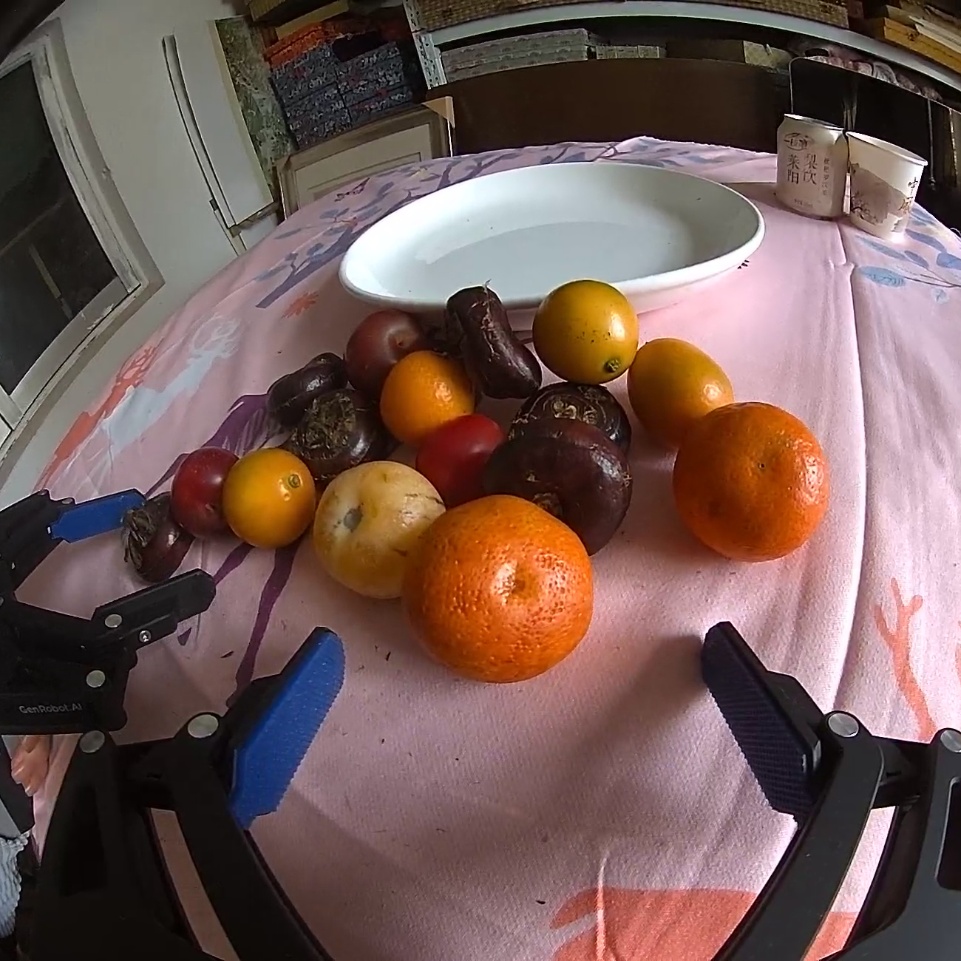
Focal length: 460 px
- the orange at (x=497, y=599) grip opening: 0.044 m
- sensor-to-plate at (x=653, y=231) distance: 0.251 m
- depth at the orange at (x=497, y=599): 0.095 m
